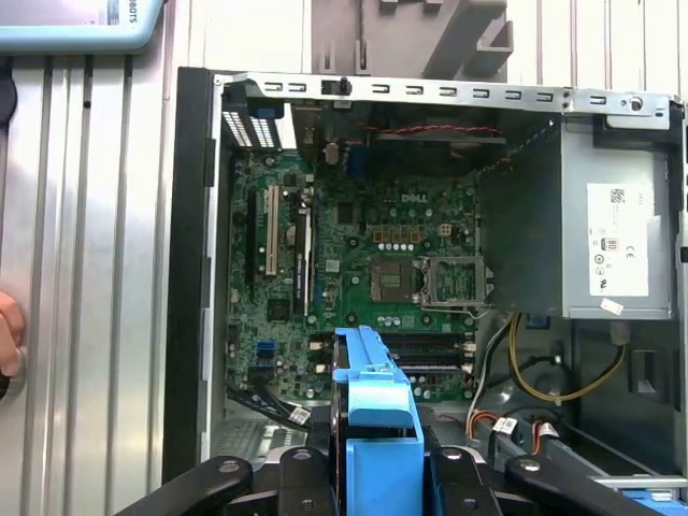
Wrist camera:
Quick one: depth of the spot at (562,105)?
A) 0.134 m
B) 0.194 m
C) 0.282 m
C
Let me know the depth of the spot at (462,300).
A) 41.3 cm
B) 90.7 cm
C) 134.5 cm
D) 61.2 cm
A
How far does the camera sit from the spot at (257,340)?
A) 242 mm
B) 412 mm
B
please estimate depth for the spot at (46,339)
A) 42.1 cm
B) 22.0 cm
A
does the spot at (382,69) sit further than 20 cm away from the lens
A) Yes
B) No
A
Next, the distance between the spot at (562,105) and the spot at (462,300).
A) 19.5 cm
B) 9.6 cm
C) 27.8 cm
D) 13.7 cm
A
